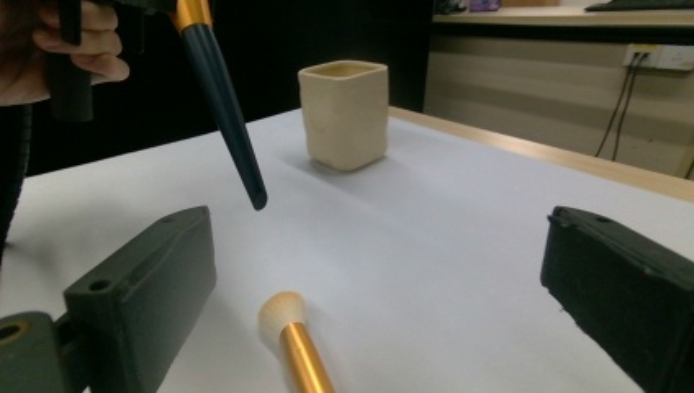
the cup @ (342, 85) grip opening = 0.10 metres
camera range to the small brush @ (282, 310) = 0.21 metres
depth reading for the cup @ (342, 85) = 0.36 metres
